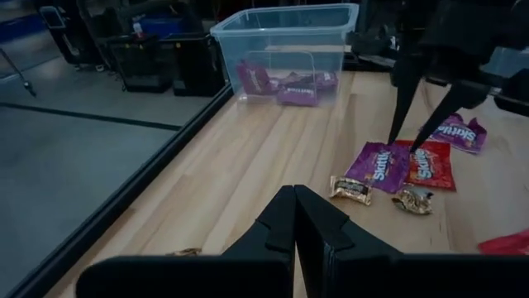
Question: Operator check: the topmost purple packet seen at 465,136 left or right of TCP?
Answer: right

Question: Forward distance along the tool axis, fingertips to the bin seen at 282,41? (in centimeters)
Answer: 38.6 cm

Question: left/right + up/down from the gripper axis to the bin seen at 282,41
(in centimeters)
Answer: right: 1.5 cm, up: 7.5 cm

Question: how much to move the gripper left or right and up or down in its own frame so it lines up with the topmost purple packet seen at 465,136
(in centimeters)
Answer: right: 28.7 cm, down: 5.8 cm

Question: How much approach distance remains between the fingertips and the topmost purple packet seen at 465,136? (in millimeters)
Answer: 284 mm

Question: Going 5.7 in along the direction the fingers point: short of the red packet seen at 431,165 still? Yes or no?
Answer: yes

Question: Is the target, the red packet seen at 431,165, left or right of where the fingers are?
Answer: right

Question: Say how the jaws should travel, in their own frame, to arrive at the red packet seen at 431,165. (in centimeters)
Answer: right: 20.9 cm, down: 8.4 cm, forward: 23.1 cm

